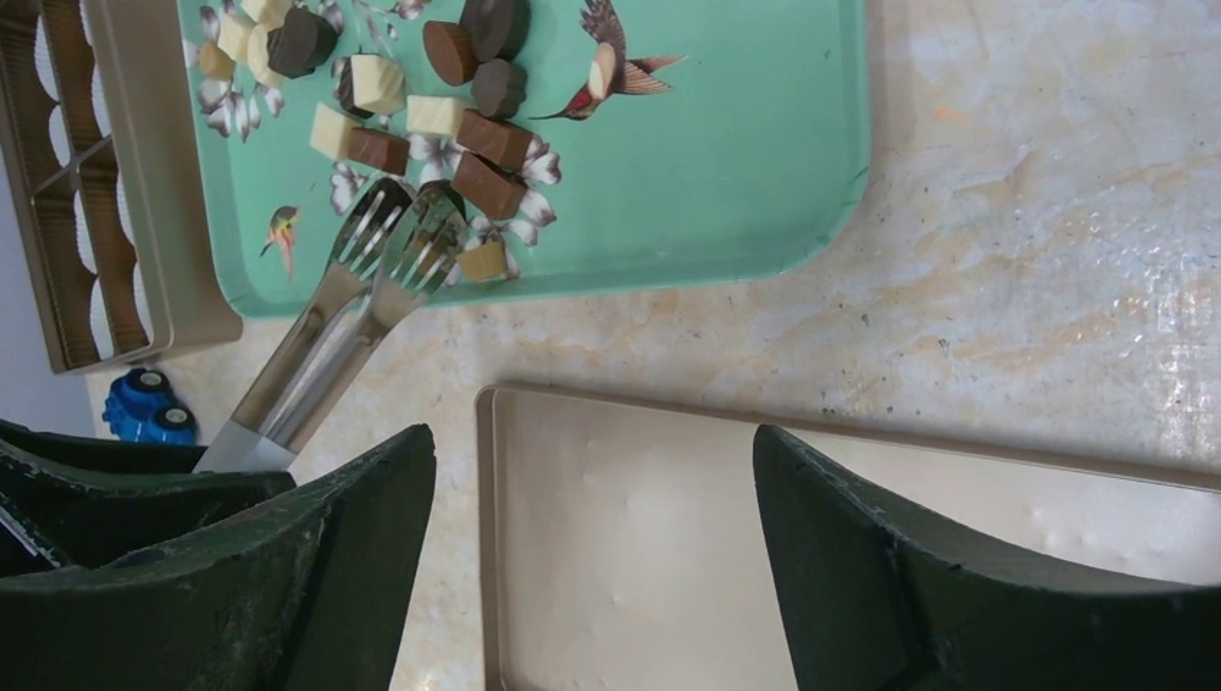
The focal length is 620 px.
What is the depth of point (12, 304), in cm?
61.9
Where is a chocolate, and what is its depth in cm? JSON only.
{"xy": [497, 89], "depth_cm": 29.9}
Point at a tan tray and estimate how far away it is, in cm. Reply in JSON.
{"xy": [625, 572], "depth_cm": 32.1}
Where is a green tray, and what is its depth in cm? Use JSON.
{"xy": [706, 190], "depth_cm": 27.0}
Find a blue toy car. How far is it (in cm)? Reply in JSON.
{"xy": [146, 416], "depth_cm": 52.3}
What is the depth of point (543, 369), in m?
0.33
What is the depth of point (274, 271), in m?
0.44
